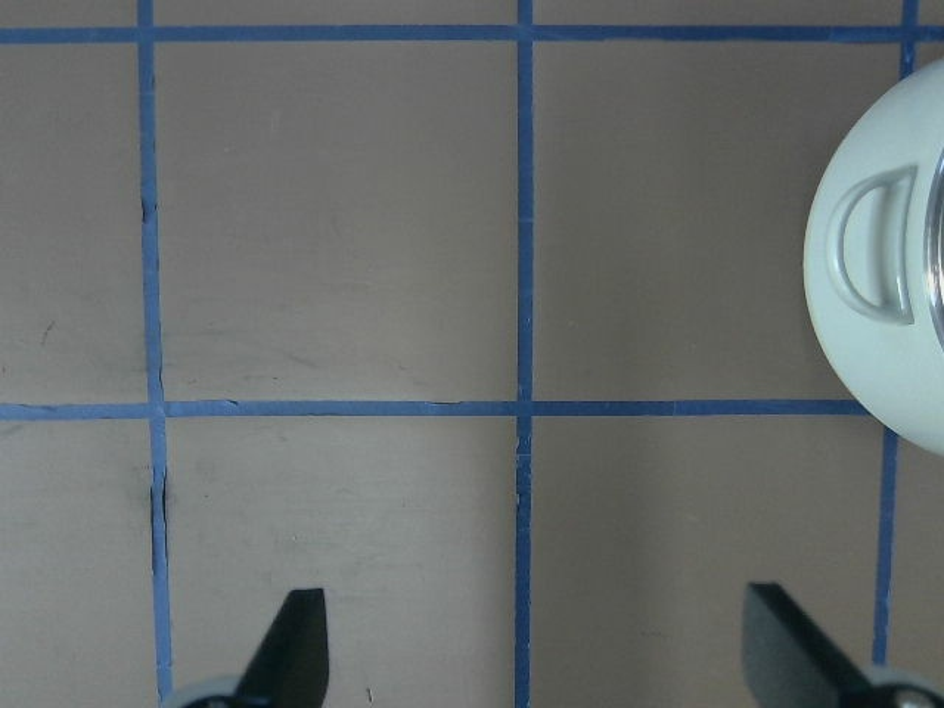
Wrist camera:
Based on this wrist cam shot, is the pot located at 873,254 left of where the TCP is now? Format: JSON Answer: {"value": false}
My hand camera: how far up or down to the pot located at 873,254 from my aim, in centimeters? Format: JSON Use signs: + is up. Answer: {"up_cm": 8.8}
How far in front of the end effector tip, along its axis, is the pot located at 873,254, in centimeters? Format: JSON Answer: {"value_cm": 17.4}
